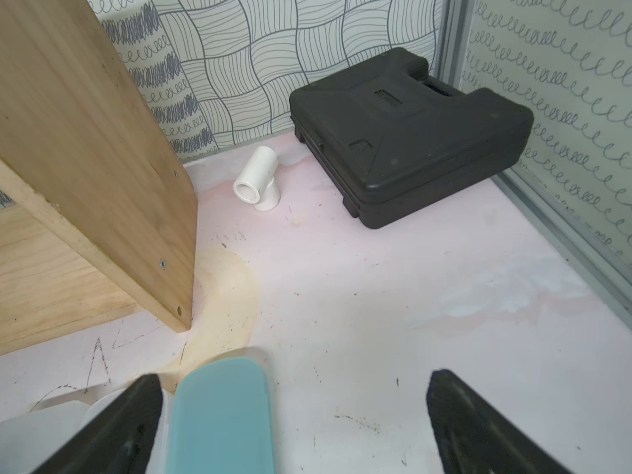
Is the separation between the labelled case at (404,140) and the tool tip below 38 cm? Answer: yes
